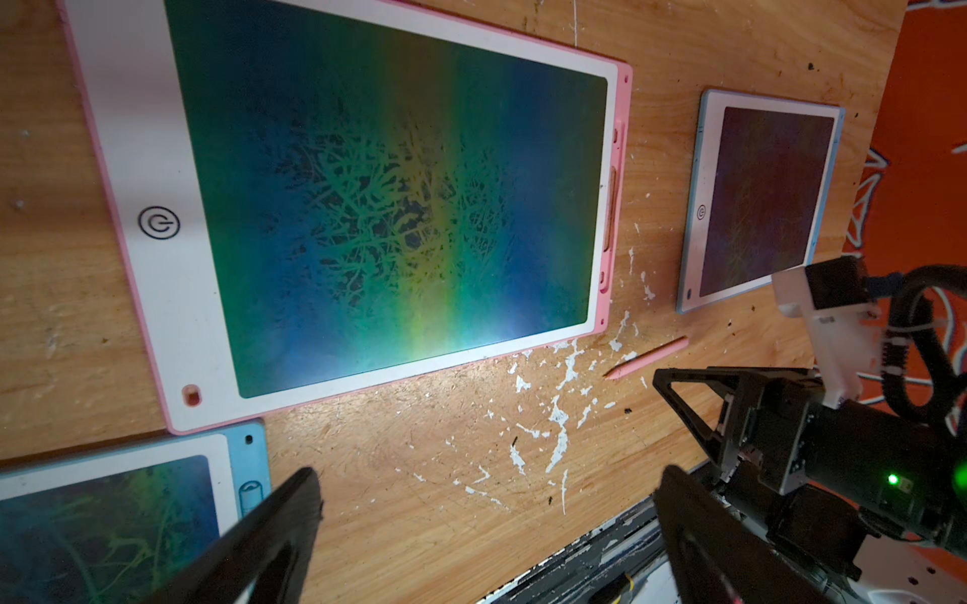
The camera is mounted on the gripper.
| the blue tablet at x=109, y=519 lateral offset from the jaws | Left by 7 inches |
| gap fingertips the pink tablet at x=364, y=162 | 6 inches |
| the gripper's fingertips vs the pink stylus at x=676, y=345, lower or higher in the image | Lower |
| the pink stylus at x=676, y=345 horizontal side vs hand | Right |
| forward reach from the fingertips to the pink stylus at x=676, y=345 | 9 inches |
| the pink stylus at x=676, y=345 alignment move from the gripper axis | Right by 8 inches, down by 4 inches |
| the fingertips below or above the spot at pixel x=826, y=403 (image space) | Below |
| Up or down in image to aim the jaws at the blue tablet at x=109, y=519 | Down |
